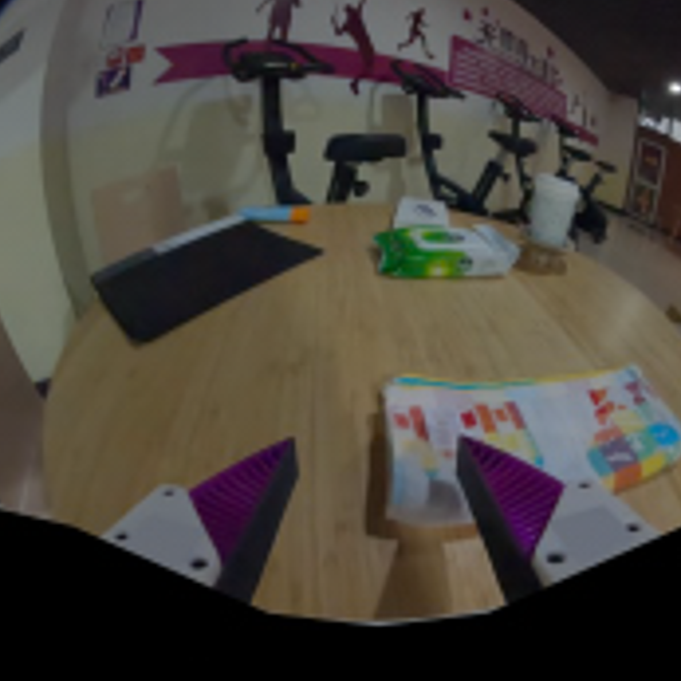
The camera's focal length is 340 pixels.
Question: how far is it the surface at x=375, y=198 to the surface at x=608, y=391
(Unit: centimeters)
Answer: 244.8 cm

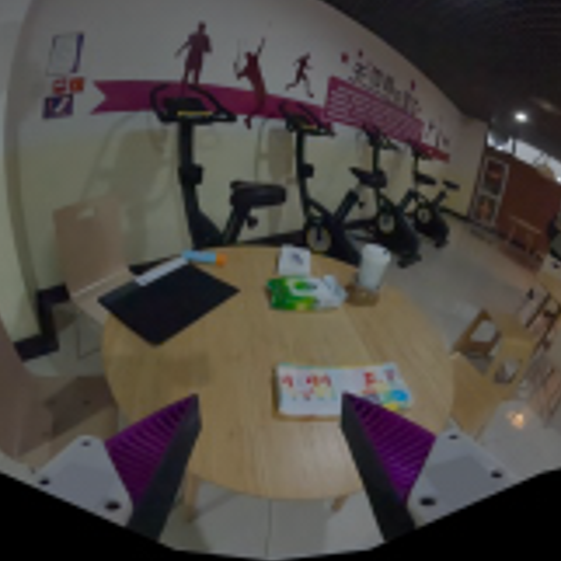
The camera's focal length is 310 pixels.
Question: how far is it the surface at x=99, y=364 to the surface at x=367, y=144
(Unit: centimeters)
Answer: 374.3 cm

